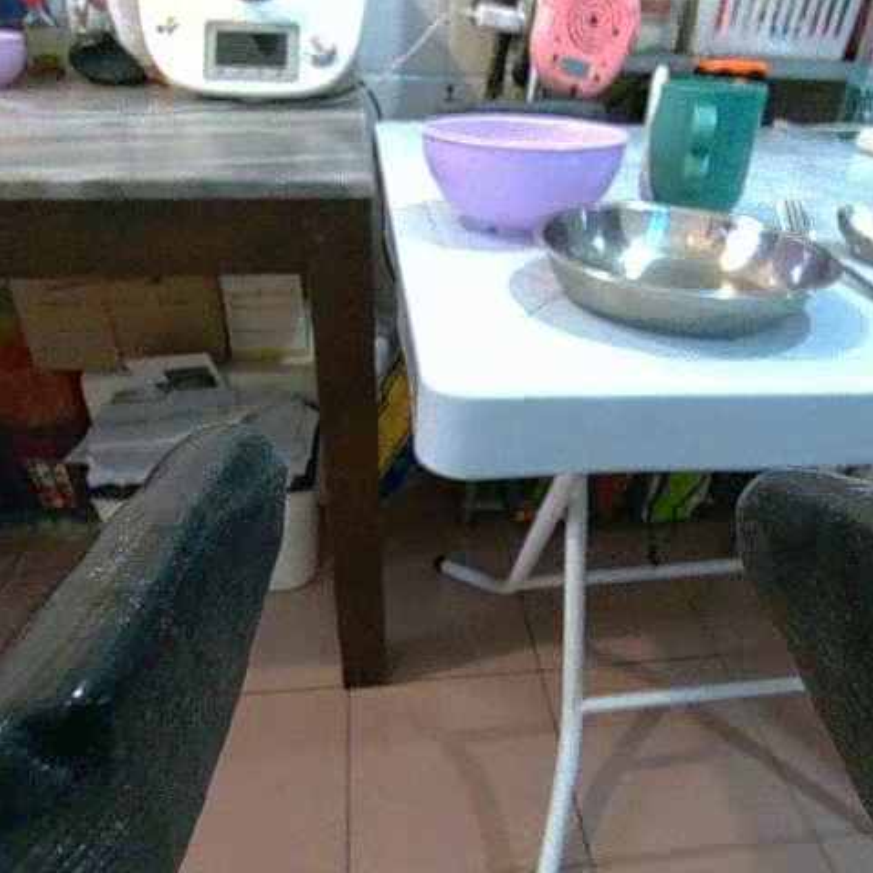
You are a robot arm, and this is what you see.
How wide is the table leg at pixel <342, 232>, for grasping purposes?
~6.0 centimeters
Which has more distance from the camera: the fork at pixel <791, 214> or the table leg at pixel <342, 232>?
The table leg
